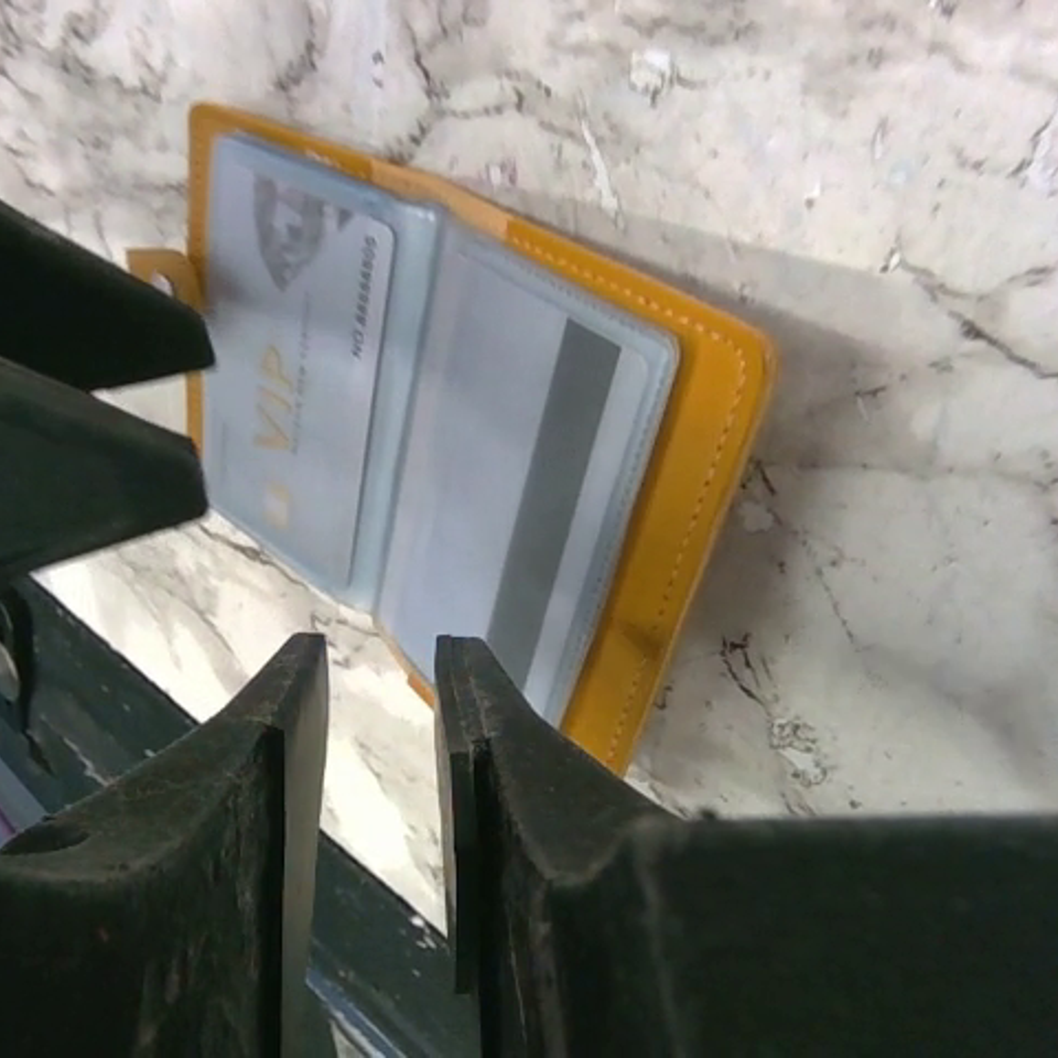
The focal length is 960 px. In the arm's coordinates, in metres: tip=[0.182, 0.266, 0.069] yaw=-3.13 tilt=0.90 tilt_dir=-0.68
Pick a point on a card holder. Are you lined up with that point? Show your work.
Card holder: at (477, 408)
Spot straight below the gripper: (534, 583)
Offset right in the image: about -0.017 m
Offset up in the image: about 0.029 m
Image right, in the arm's axes = (cos(yaw), sin(yaw)) = (cos(-3.13), sin(-3.13)) = (-1.000, -0.012)
Image up, in the arm's axes = (-sin(yaw), cos(yaw)) = (0.012, -1.000)
Move = offset right * image right + offset up * image up = -0.017 * (-1.000, -0.012) + 0.029 * (0.012, -1.000) = (0.017, -0.029) m
Goal = tip + move = (0.182, 0.266) + (0.017, -0.029) = (0.199, 0.237) m
Length of the move = sqrt(0.017^2 + (-0.029)^2) = 0.034 m
Lined up (within 0.02 m)? 0.034 >= 0.02, so no
